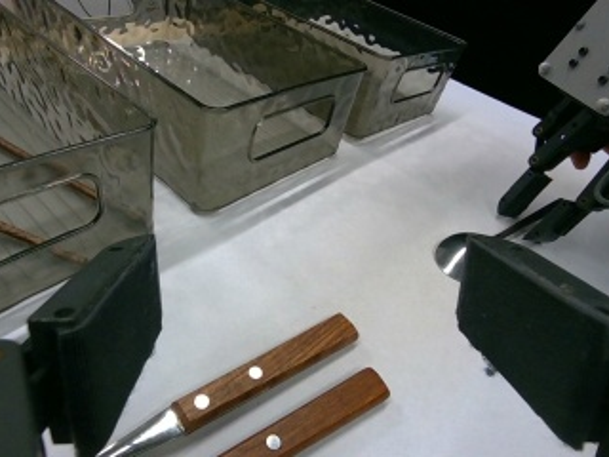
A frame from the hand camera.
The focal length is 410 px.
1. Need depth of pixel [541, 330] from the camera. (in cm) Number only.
7.6
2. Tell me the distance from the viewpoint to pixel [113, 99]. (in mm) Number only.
207
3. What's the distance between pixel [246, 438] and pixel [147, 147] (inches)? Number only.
5.4
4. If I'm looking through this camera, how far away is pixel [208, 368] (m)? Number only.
0.187
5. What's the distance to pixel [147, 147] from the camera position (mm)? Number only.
194
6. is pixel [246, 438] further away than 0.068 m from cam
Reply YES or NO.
YES
